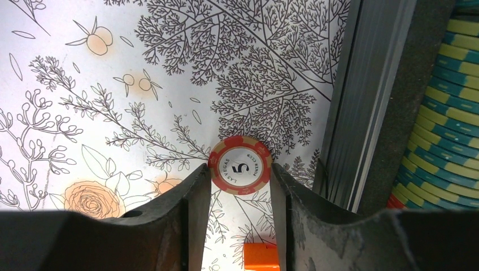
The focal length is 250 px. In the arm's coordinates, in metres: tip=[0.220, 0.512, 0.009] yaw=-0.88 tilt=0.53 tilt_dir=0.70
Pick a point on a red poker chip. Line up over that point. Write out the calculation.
Red poker chip: pixel (240, 161)
Spot straight below the gripper: (240, 167)
Gap right in the picture ≈ 0.000 m
Gap up in the picture ≈ 0.004 m
Picture right, in the arm's axes = (cos(yaw), sin(yaw)) = (cos(-0.88), sin(-0.88)) = (0.637, -0.771)
Picture up, in the arm's axes = (-sin(yaw), cos(yaw)) = (0.771, 0.637)
Move = gap right × picture right + gap up × picture up = 0.000 × (0.637, -0.771) + 0.004 × (0.771, 0.637) = (0.003, 0.003) m
New position = tip + move = (0.220, 0.512) + (0.003, 0.003) = (0.223, 0.515) m
Length of the move = √(0.003² + 0.003²) = 0.004 m
Lined up already (within 0.02 m)? 0.004 < 0.02, so yes
